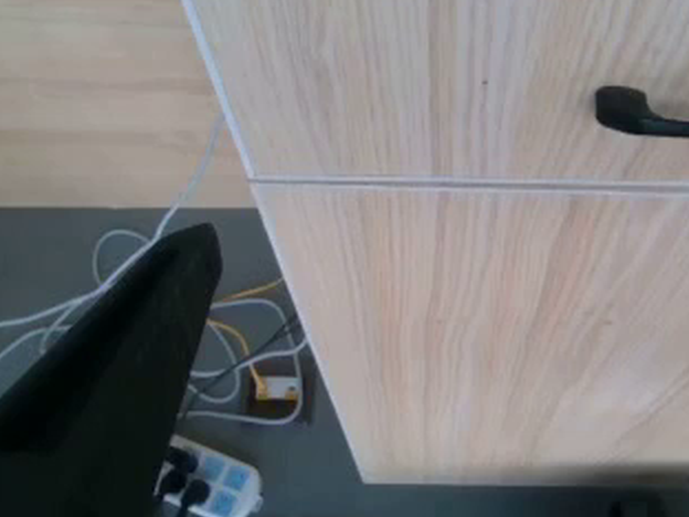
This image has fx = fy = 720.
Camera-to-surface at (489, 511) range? approx. 991 mm
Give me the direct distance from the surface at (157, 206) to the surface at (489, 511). approx. 701 mm
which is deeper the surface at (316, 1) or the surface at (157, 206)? the surface at (157, 206)
